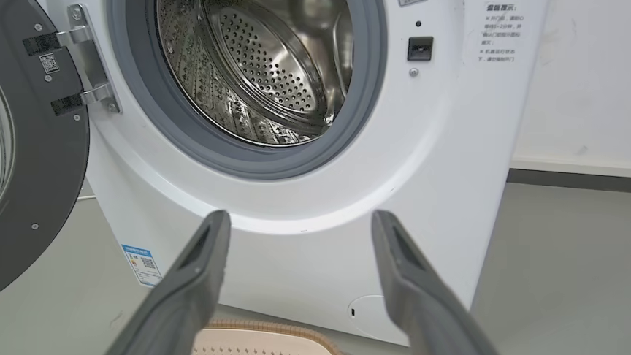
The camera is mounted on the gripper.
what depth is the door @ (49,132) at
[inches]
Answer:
Depth: 16.7in.
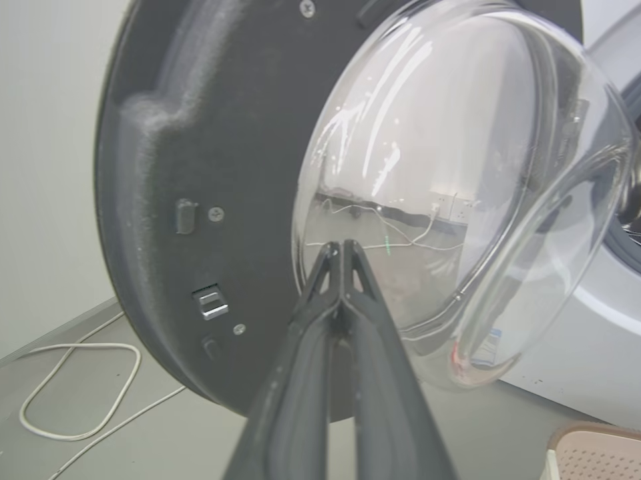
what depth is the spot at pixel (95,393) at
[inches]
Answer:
Depth: 27.7in.
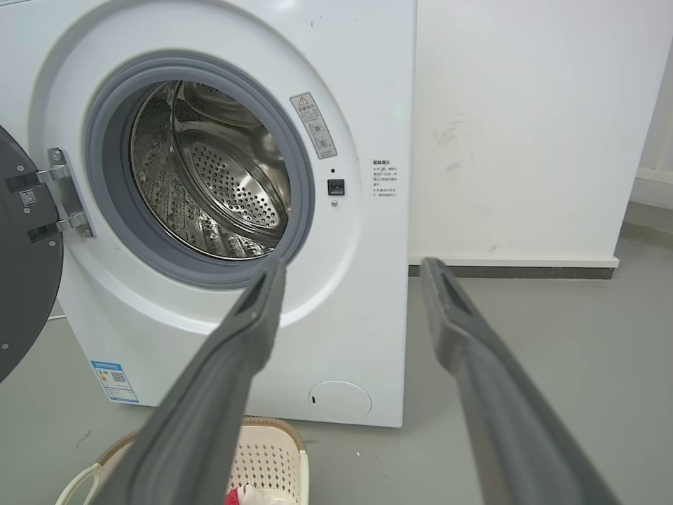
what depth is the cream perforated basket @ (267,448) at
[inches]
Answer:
Depth: 21.4in.
